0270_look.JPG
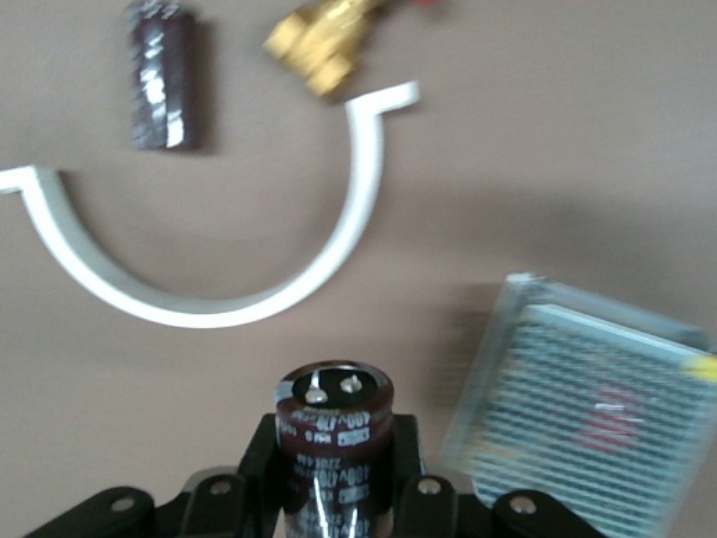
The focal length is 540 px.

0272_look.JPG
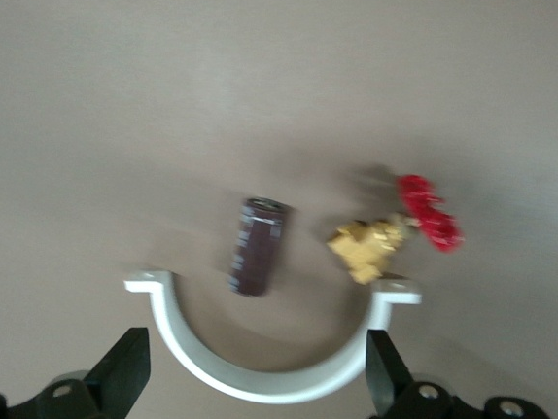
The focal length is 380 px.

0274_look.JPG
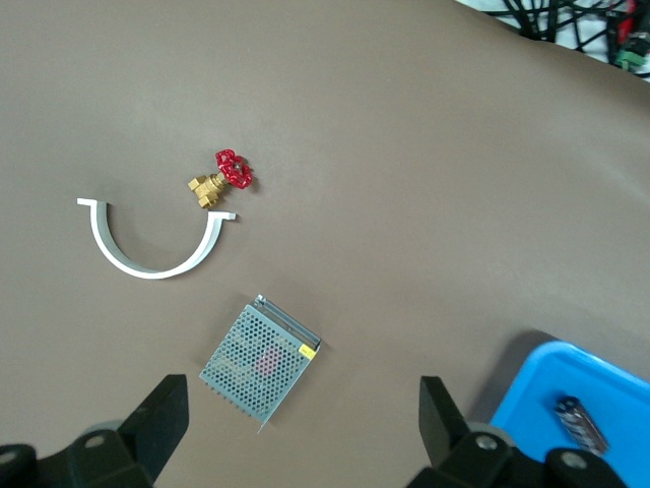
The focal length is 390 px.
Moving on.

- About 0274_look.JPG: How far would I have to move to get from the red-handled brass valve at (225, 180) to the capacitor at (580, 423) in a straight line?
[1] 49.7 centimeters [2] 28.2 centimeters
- [1]
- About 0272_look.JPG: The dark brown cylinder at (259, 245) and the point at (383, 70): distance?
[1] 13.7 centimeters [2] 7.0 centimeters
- [1]
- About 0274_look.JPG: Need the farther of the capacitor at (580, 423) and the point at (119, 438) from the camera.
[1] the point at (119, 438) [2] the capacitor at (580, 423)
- [2]
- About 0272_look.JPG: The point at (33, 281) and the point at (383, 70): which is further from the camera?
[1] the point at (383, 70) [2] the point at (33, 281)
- [2]
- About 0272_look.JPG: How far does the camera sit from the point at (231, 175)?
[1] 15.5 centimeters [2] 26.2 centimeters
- [2]
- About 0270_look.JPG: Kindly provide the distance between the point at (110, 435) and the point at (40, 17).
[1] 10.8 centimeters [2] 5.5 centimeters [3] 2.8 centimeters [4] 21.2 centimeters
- [4]
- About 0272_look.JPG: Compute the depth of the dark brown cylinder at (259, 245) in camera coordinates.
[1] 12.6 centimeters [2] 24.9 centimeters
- [2]
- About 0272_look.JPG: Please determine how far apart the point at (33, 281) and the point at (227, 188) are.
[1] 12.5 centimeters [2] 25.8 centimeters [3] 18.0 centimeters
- [3]
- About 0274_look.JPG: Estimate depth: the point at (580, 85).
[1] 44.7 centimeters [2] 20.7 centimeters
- [1]
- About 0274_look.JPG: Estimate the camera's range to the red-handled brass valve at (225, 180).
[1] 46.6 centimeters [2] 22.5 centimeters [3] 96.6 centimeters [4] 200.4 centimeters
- [1]
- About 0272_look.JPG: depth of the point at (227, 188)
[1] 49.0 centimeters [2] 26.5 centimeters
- [2]
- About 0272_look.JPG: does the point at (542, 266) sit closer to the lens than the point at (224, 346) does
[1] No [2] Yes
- [2]
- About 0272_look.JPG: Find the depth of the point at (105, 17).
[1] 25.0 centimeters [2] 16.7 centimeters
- [1]
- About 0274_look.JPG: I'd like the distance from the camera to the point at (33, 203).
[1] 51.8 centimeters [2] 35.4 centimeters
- [1]
